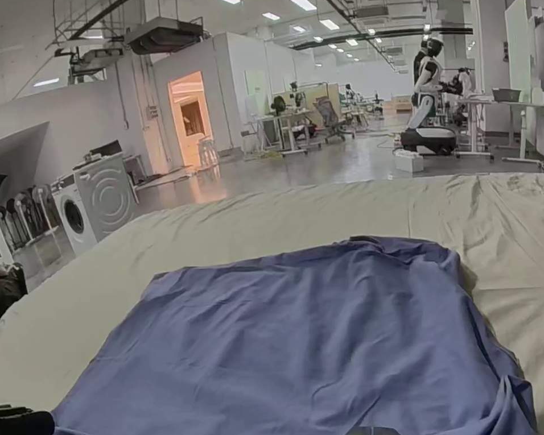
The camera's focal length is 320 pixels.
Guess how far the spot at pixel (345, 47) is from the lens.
675.6 cm
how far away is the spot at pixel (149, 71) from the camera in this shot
743.9 cm
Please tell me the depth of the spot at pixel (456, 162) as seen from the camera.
321.5 cm
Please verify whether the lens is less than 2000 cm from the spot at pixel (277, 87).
yes
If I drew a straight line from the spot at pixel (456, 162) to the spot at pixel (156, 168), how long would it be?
658.0 cm
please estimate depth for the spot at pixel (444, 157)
353.6 cm
